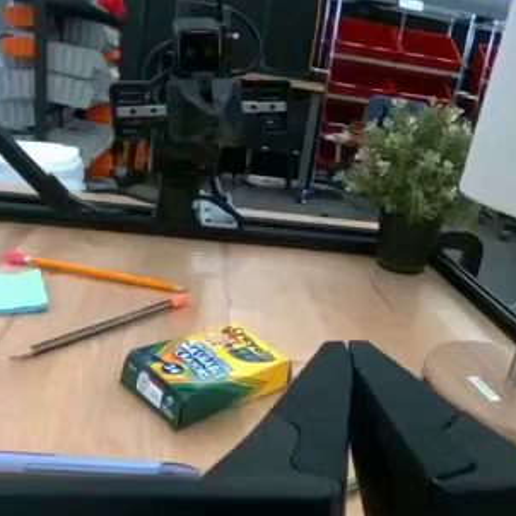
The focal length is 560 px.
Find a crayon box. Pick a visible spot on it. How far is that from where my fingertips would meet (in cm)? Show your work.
Where the fingertips would meet: at (343, 361), depth ≈ 10.9 cm
Crayon box: at (202, 376), depth ≈ 38.6 cm
Ahead = object depth - fingertip depth = 38.6 - 10.9 = 27.7 cm
Right of the fingertips ≈ -7.1 cm
Down from the fingertips ≈ 5.8 cm
Total distance = sqrt(ahead^2 + right^2 + down^2) = sqrt(27.7^2 + (-7.1)^2 + 5.8^2) = 29.2 cm
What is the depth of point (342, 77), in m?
4.168
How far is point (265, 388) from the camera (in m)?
0.414
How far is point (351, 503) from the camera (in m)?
0.329
